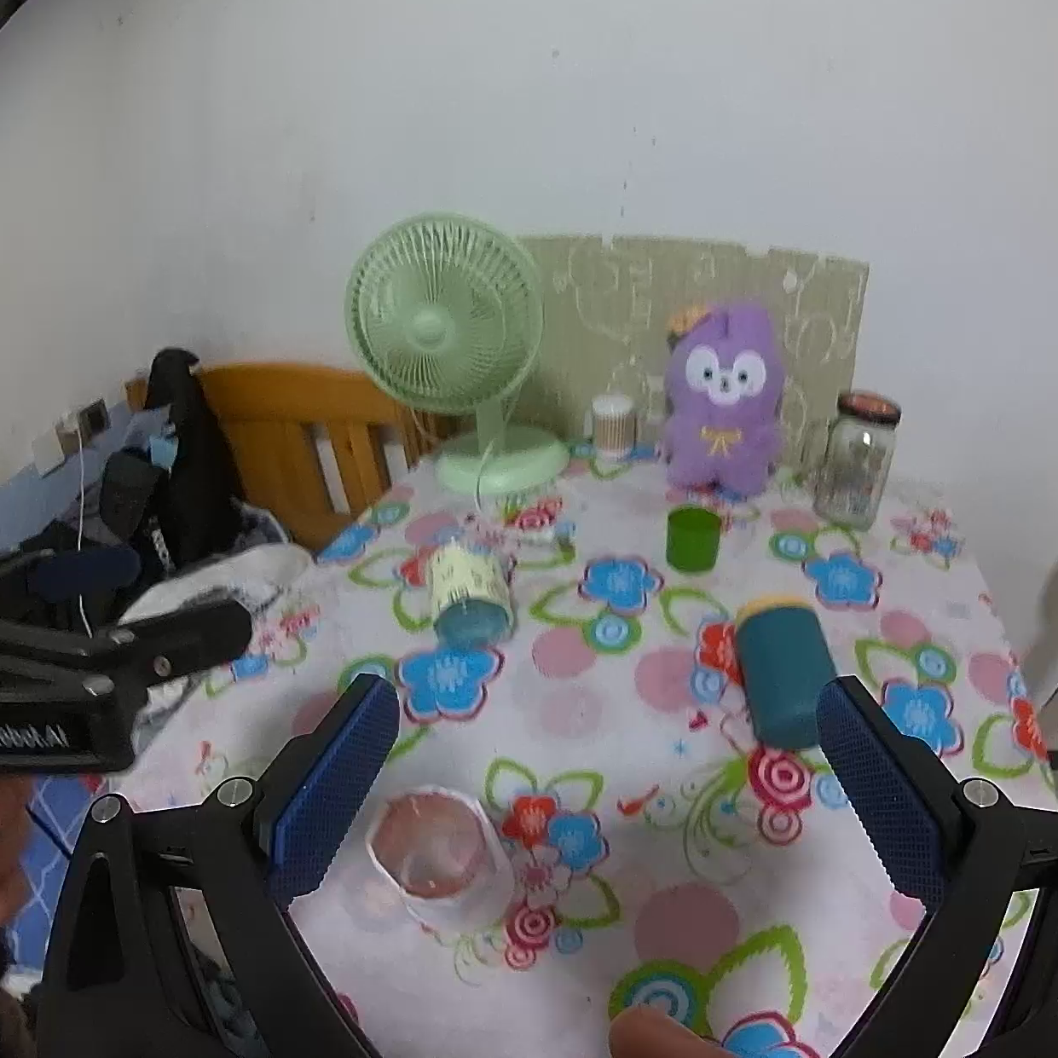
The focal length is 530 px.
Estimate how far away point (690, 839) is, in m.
0.275
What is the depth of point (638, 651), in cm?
40.6
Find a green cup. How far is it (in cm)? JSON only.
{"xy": [693, 529], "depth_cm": 47.8}
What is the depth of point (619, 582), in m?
0.477
